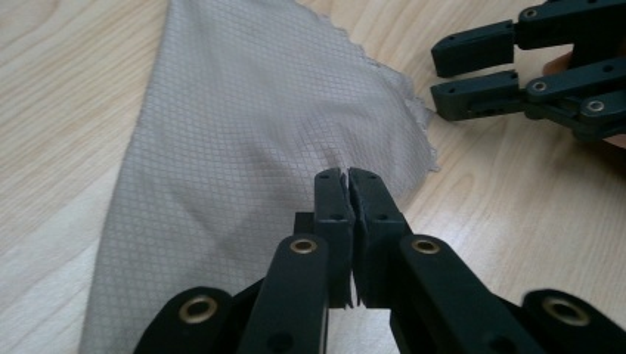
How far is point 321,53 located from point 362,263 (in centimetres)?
13.6

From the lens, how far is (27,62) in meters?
0.15

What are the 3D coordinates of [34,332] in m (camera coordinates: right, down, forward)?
(-0.099, 0.055, 0.114)

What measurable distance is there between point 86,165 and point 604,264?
10.11 inches

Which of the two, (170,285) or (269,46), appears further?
(269,46)

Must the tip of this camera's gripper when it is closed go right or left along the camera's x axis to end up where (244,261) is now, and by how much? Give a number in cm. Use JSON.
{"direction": "left", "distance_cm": 3.8}

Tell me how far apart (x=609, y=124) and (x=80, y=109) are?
0.752ft

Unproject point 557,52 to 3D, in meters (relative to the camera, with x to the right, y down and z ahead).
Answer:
(0.170, -0.087, 0.221)

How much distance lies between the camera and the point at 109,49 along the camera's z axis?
0.524 feet

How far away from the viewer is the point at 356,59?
18.4 cm

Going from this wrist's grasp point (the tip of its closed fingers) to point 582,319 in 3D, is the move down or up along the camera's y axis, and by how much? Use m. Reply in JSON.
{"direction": "down", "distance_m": 0.016}

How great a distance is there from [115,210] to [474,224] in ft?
0.55

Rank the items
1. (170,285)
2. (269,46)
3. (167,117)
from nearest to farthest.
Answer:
(170,285) < (167,117) < (269,46)

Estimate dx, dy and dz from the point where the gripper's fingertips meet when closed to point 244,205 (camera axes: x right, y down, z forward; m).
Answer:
(-0.040, 0.005, 0.029)

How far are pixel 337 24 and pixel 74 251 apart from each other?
0.18 metres

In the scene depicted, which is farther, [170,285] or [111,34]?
[111,34]

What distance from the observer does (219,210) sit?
0.14m

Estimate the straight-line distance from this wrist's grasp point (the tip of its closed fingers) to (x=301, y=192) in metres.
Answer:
0.03

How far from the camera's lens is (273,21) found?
0.18 metres

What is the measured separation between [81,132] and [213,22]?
0.09m

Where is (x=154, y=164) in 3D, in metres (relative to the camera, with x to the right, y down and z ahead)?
(-0.071, -0.006, 0.143)

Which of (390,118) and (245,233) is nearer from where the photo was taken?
(245,233)

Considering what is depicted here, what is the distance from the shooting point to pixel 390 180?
159mm

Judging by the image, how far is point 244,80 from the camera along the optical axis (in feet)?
0.55

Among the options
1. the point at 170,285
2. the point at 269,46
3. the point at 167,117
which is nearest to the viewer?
the point at 170,285

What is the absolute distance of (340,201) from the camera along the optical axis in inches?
3.44

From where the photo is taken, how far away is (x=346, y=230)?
0.08 metres
